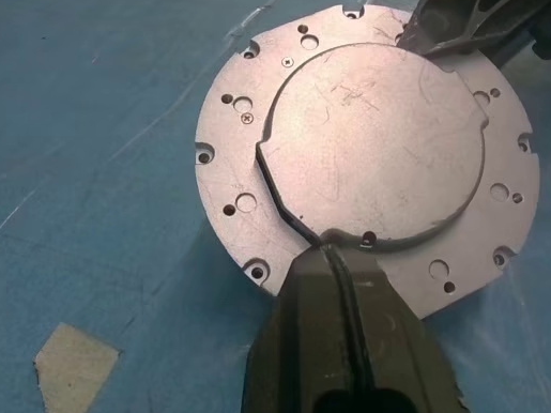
1. Determine whether point x=381, y=101 is positioned farther from the camera than point x=77, y=292. (Y/N)
N
2. Determine whether point x=271, y=335 is positioned farther from the camera than point x=11, y=384. (Y/N)
N
3. Need depth of point x=117, y=352 from the camera. (in millimeters)
126 millimeters
4. Now find how far point x=271, y=335 is from point x=381, y=101. (in millimeters)
76 millimeters
5. How far away does point x=250, y=148 sit from the point where this was shot (millimeters)?
116 millimeters
6. What's the distance from my viewpoint to point x=70, y=360 (millimeters)?
125 millimeters
7. Could you work out the distance between point x=70, y=360 and point x=11, y=384 (millimeters)?
17 millimeters
